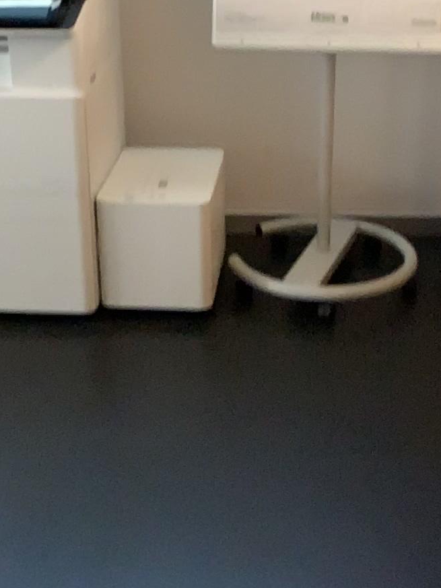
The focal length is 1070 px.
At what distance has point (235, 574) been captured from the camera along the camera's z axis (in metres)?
2.37

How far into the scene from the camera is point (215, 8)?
3.20 metres

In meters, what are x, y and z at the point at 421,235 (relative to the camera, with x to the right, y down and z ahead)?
(0.74, -0.22, 3.95)

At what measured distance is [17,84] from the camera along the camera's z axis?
3.02 m

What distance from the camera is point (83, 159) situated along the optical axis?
10.6ft

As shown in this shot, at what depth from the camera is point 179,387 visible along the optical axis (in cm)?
308

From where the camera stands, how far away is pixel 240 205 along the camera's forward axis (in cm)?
398

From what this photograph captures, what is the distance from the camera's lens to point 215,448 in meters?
2.81

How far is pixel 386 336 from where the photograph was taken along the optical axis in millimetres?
3396

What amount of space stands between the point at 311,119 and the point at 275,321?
806 millimetres

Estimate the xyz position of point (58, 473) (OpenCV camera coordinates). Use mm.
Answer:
(-401, 440, 2707)

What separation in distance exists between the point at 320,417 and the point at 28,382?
85 centimetres

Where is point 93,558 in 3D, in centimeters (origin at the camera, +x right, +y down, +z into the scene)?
(-28, 58, 242)

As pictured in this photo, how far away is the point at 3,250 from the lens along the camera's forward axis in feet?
10.7
